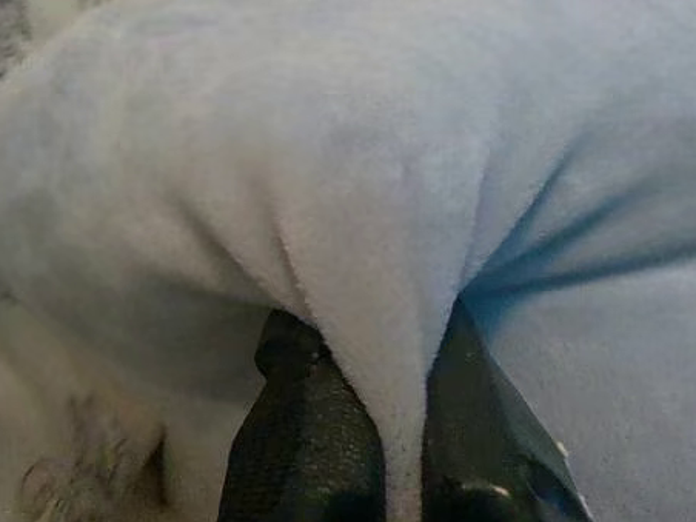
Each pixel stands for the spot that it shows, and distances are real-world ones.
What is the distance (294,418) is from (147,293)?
0.195ft

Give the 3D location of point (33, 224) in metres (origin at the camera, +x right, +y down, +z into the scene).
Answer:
(-0.077, -0.009, 0.152)

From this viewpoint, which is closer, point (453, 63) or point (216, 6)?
point (453, 63)

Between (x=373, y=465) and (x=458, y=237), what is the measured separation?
1.05 inches

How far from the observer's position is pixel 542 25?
11.0 cm

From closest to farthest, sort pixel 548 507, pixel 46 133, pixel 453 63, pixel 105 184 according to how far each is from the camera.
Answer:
pixel 548 507 → pixel 453 63 → pixel 105 184 → pixel 46 133

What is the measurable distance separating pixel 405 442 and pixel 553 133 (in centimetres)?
5.2

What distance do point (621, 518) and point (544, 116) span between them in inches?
2.20

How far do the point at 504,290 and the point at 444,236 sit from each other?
0.034 m

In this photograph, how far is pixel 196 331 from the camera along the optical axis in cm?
11.5

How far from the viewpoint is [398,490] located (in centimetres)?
6.4

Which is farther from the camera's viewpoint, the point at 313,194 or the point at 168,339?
the point at 168,339

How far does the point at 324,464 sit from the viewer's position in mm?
61

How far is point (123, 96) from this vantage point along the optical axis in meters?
0.122

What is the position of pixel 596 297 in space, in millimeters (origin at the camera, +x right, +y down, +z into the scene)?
(40, 6, 102)

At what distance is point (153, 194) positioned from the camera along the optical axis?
0.098m

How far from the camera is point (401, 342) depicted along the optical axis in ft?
0.217

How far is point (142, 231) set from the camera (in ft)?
0.339

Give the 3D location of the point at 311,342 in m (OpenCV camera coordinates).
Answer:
(-0.004, 0.009, 0.070)

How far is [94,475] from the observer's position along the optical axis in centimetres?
24.9

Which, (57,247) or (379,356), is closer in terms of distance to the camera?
(379,356)

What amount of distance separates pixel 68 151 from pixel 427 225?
98 millimetres

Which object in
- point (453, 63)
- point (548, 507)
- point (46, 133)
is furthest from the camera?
point (46, 133)
